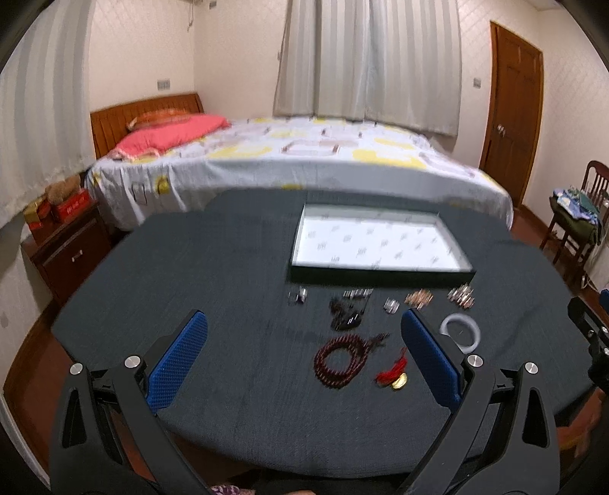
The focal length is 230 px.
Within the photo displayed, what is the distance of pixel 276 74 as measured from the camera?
1.70m

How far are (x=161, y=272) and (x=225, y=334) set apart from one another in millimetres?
197

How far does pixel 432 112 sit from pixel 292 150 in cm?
157.3

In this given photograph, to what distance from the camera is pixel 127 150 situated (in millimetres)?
976

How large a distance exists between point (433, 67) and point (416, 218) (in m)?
1.87

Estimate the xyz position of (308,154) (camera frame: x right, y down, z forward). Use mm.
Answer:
(11, -323, 791)

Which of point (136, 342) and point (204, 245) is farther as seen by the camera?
point (204, 245)

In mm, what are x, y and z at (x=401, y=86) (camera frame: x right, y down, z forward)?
(805, -1332, 1508)

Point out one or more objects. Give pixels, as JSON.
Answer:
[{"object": "dark red bead string", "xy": [341, 359]}]

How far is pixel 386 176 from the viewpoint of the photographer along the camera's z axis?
2.280ft

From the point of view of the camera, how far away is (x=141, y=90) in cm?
117.5

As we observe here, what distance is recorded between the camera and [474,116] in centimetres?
154.0

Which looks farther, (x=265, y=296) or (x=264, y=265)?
(x=264, y=265)

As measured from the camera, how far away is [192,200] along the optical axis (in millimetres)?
832

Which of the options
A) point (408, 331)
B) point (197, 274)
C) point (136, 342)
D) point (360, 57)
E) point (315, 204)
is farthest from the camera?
point (360, 57)

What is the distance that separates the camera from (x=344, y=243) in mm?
454

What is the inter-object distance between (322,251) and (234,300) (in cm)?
18.5

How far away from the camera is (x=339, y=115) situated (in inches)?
69.98
